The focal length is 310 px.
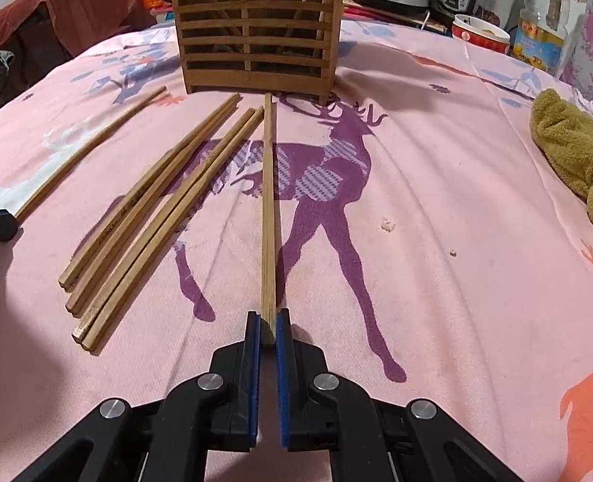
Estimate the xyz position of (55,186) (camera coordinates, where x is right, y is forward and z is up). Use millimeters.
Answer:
(-177, 180, 41)

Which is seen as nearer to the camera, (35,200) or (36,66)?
(35,200)

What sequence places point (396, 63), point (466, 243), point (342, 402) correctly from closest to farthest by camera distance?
point (342, 402) → point (466, 243) → point (396, 63)

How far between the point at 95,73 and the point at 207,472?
1.605 feet

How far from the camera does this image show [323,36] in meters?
0.214

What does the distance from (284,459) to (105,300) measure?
0.346 ft

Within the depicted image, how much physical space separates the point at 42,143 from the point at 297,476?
1.084 ft

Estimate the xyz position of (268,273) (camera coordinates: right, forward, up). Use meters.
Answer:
(-0.012, 0.140, -0.014)

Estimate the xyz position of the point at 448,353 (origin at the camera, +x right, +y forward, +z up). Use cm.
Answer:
(6.6, 11.7, -4.8)

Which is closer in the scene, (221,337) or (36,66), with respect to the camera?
(221,337)

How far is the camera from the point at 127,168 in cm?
19.1

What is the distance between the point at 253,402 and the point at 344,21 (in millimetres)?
558

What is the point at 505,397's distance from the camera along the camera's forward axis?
10.2 cm

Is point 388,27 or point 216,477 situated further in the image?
point 388,27

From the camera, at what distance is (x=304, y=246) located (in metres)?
0.152

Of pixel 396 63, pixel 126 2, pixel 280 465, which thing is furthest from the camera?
pixel 126 2

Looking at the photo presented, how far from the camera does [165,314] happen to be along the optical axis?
127mm

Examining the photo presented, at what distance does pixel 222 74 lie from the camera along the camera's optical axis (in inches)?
10.00

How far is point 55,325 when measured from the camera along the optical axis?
11.6 centimetres

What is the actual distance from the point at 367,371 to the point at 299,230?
7.7cm

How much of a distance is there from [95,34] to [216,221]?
6.334 feet

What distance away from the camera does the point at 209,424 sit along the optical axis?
64 mm

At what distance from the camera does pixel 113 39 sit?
1.530 feet
